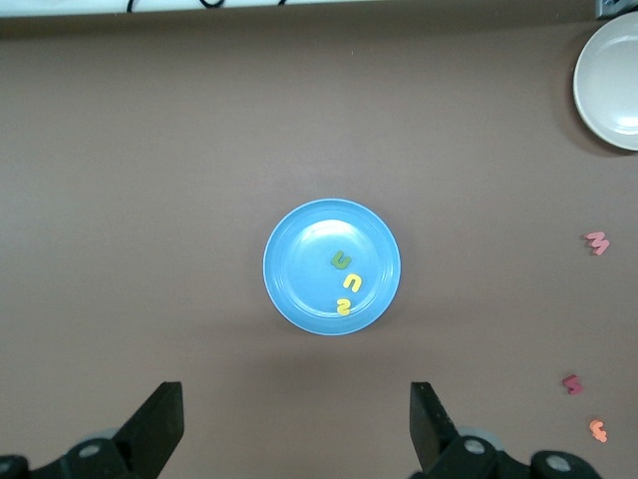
Q: Can you tell how far pixel [223, 23] is from the camera (mm)?
A: 576 mm.
Q: For this image, determine the depth of pixel [401, 256]. Answer in mm.
A: 581 mm.
Q: Work out how far pixel [402, 180] is from pixel [75, 65]. Answer in mm.
A: 523 mm.
Q: Roughly how far is pixel [223, 23] from pixel [256, 224] in the actual scene (mm)?
A: 305 mm.
